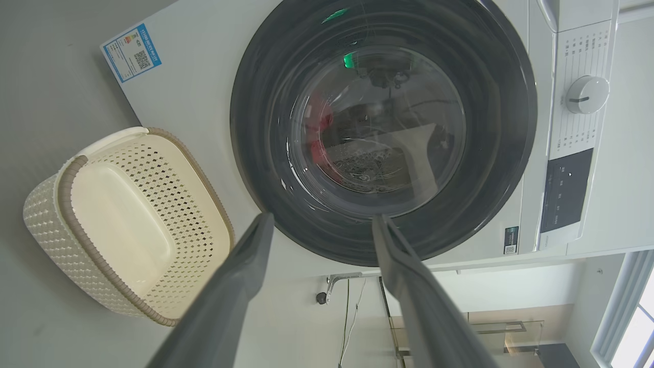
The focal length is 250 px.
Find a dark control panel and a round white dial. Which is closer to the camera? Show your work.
Dark control panel: pixel (565, 188), depth ≈ 41.7 cm
Round white dial: pixel (586, 94), depth ≈ 33.9 cm
Comparison: 33.9 < 41.7
Answer: round white dial
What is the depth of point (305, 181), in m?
0.501
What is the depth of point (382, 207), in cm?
49.8
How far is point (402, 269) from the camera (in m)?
0.074
